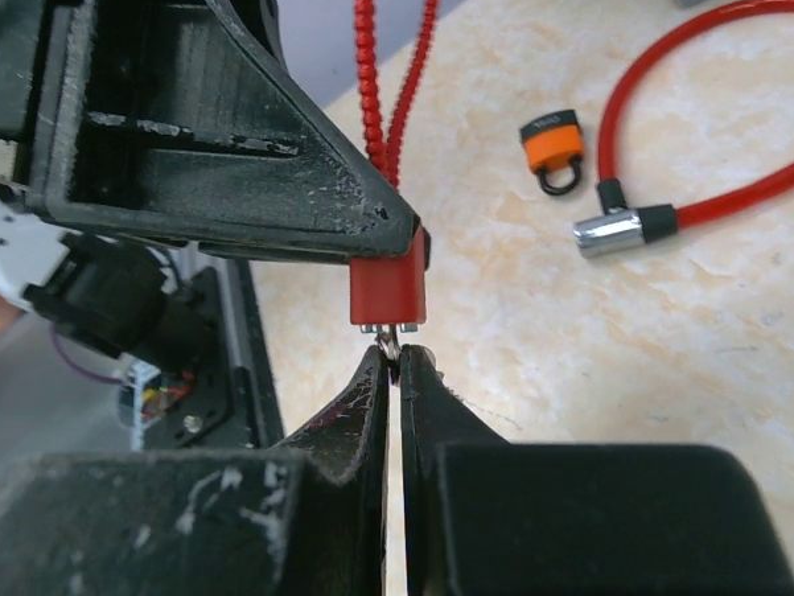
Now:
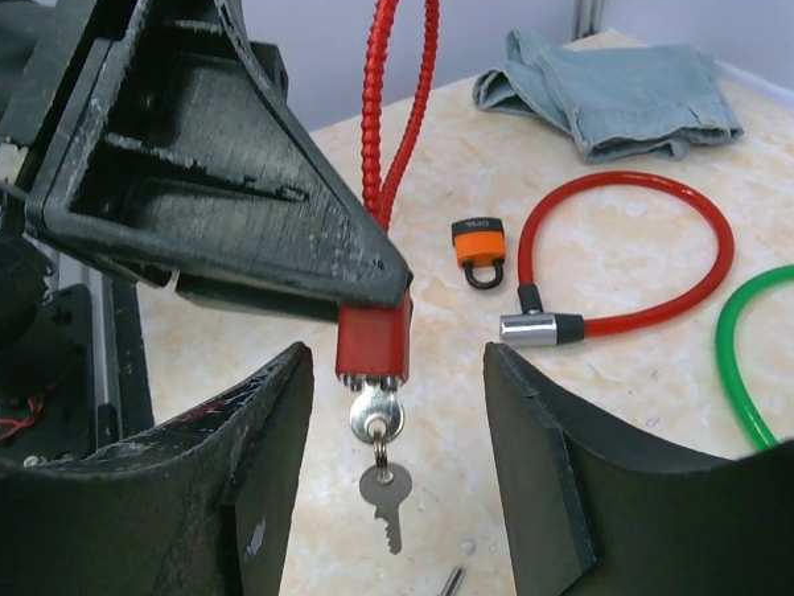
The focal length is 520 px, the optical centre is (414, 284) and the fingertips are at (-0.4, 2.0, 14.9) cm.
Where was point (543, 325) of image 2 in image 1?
[624, 226]
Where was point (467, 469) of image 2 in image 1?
[550, 395]
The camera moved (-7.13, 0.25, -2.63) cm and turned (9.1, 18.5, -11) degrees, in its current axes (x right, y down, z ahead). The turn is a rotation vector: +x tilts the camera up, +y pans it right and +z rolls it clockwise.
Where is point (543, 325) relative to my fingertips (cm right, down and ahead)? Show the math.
In image 1: (624, 226)
Lens distortion: small
Without the rotation = (624, 226) rotated by (-9.1, -18.5, 11) degrees = (445, 333)
Disparity in x = 445 − 543 = -98 px
Pixels from centre = 445 − 414 = 31 px
Depth = (focal length × move right − pixels from centre × move ahead) ÷ disparity = (520 × (-7.13) − 31 × (-2.63)) ÷ (-98) = (-3707.6 − (-81.53)) ÷ (-98) = -3626.07 ÷ (-98) = 37.0 cm
Right of the camera = (x − centre x) × depth ÷ focal length = (543 − 414) × 37.0 ÷ 520 = 9.2 cm
Down from the camera = (y − centre y) × depth ÷ focal length = (325 − 284) × 37.0 ÷ 520 = 2.9 cm
From the fingertips = (right, down, depth) − fingertips = (9.2, 2.9, 37.0) − (-0.4, 2.0, 14.9) = (9.6, 0.9, 22.1) cm
Between the fingers? no
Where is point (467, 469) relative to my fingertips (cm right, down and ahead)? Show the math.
In image 1: (550, 395)
Lens distortion: small
Without the rotation = (550, 395) rotated by (-9.1, -18.5, 11) degrees = (350, 490)
Disparity in x = 350 − 467 = -117 px
Pixels from centre = 350 − 414 = -64 px
Depth = (focal length × move right − pixels from centre × move ahead) ÷ disparity = (520 × (-7.13) − (-64) × (-2.63)) ÷ (-117) = (-3707.6 − 168.32) ÷ (-117) = -3875.92 ÷ (-117) = 33.1 cm
Right of the camera = (x − centre x) × depth ÷ focal length = (467 − 414) × 33.1 ÷ 520 = 3.4 cm
Down from the camera = (y − centre y) × depth ÷ focal length = (469 − 284) × 33.1 ÷ 520 = 11.8 cm
From the fingertips = (right, down, depth) − fingertips = (3.4, 11.8, 33.1) − (-0.4, 2.0, 14.9) = (3.8, 9.8, 18.2) cm
Between the fingers? no
